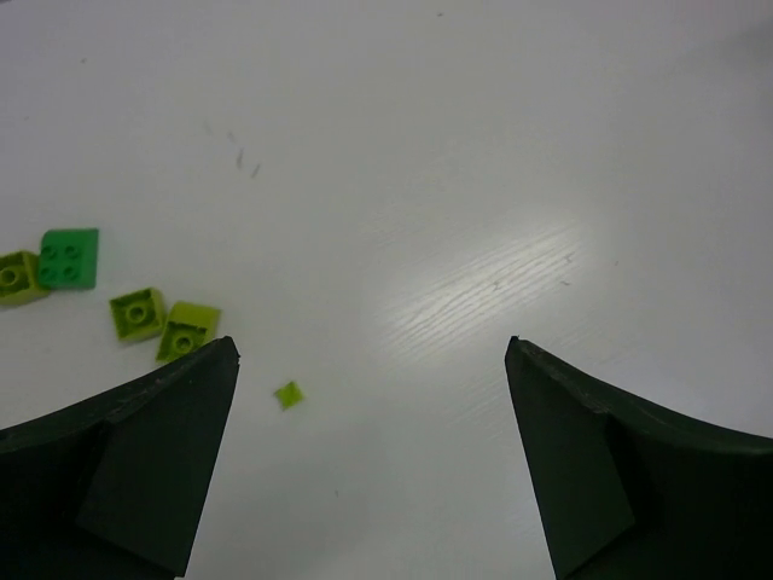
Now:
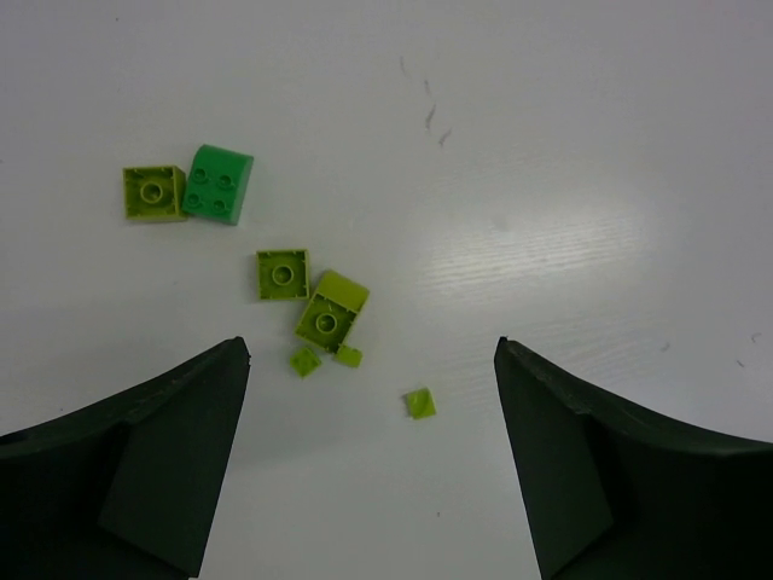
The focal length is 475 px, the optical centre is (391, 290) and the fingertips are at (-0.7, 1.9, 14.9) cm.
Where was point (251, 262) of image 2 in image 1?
[107, 311]
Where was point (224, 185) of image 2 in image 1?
[70, 254]
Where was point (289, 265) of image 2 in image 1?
[139, 304]
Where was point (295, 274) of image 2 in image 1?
[146, 310]
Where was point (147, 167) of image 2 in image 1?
[6, 260]
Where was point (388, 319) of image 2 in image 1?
[244, 329]
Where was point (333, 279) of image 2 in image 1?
[184, 307]
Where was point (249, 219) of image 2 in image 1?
[105, 279]
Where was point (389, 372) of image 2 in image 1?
[256, 375]
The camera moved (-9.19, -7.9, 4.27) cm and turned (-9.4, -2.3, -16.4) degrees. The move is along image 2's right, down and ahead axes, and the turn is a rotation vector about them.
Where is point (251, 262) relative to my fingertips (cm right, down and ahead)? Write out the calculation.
Match in image 1: (107, 311)
Lens distortion: small
Corrected for the turn = (107, 311) rotated by (9.4, 2.3, 16.4) degrees = (143, 156)
Shift in x = 143 - 251 = -108 px
Pixels from centre = 143 - 391 = -248 px
Depth = (focal length · move right - pixels from centre · move ahead) / shift = (475 · (-9.19) - (-248) · 4.27) / (-108) = (-4365.25 - (-1058.96)) / (-108) = -3306.29 / (-108) = 30.6 cm
Right of the camera = (x - centre x) · depth / focal length = (251 - 391) · 30.6 / 475 = -9.0 cm
Down from the camera = (y - centre y) · depth / focal length = (262 - 290) · 30.6 / 475 = -1.8 cm
From the fingertips = (right, down, depth) - fingertips = (-9.0, -1.8, 30.6) - (-0.7, 1.9, 14.9) = (-8.3, -3.7, 15.7) cm
Would the fingertips close on that exact spot? no
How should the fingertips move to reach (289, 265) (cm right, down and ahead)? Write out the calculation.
Match in image 1: (139, 304)
Lens distortion: small
Corrected for the turn = (139, 304) rotated by (9.4, 2.3, 16.4) degrees = (175, 158)
Shift in x = 175 - 289 = -114 px
Pixels from centre = 175 - 391 = -216 px
Depth = (focal length · move right - pixels from centre · move ahead) / shift = (475 · (-9.19) - (-216) · 4.27) / (-114) = (-4365.25 - (-922.32)) / (-114) = -3442.93 / (-114) = 30.2 cm
Right of the camera = (x - centre x) · depth / focal length = (289 - 391) · 30.2 / 475 = -6.5 cm
Down from the camera = (y - centre y) · depth / focal length = (265 - 290) · 30.2 / 475 = -1.6 cm
From the fingertips = (right, down, depth) - fingertips = (-6.5, -1.6, 30.2) - (-0.7, 1.9, 14.9) = (-5.8, -3.5, 15.3) cm
Would the fingertips close on that exact spot? no
